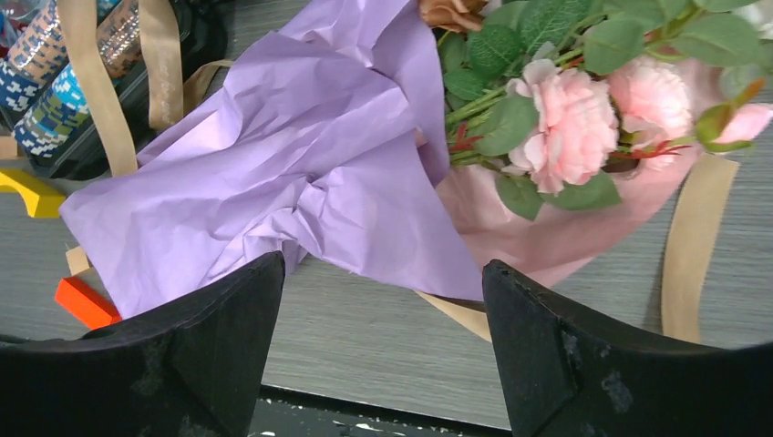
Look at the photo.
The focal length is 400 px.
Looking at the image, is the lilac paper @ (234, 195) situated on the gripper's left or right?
To bring the tool in line with the lilac paper, nudge it left.

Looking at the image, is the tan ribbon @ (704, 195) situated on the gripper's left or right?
To bring the tool in line with the tan ribbon @ (704, 195), nudge it right.

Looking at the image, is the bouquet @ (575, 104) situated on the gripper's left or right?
To bring the tool in line with the bouquet @ (575, 104), nudge it right.

